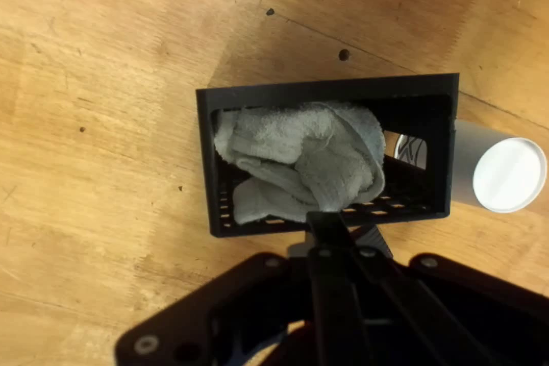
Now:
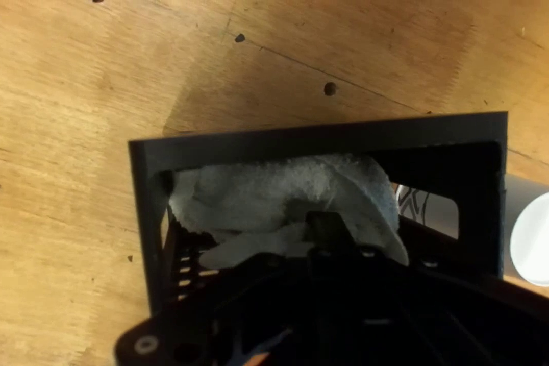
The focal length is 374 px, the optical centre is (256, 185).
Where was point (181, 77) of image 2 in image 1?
[222, 44]
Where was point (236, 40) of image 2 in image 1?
[267, 14]
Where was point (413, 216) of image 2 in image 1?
[408, 161]
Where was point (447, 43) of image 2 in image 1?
[449, 15]
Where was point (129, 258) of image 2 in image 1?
[180, 188]
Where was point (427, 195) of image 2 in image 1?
[419, 145]
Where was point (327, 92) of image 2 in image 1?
[341, 58]
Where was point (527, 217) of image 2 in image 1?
[488, 160]
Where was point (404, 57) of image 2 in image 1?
[409, 27]
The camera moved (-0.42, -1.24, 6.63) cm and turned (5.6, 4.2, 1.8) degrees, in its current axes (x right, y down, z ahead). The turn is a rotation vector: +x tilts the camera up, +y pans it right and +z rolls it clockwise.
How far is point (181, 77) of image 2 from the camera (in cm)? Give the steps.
In image 1: (222, 44)
Lens distortion: small
With the camera's turn undone = (222, 44) rotated by (-5.6, -4.2, -1.8) degrees = (192, 85)
Parallax in x = 192 - 181 = 11 px
Pixels from centre = 192 - 256 = -64 px
Depth = (focal length * move right - pixels from centre * move ahead) / parallax = (374 * (-0.42) - (-64) * 6.63) / 11 = (-157.08 - (-424.32)) / 11 = 267.24 / 11 = 24.3 cm
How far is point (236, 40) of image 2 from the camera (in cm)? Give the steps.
In image 1: (267, 14)
Lens distortion: small
With the camera's turn undone = (267, 14) rotated by (-5.6, -4.2, -1.8) degrees = (235, 56)
Parallax in y = 56 - 40 = 16 px
Pixels from centre = 56 - 185 = -129 px
Depth = (focal length * move down - pixels from centre * move ahead) / parallax = (374 * (-1.24) - (-129) * 6.63) / 16 = (-463.76 - (-855.27)) / 16 = 391.51 / 16 = 24.5 cm
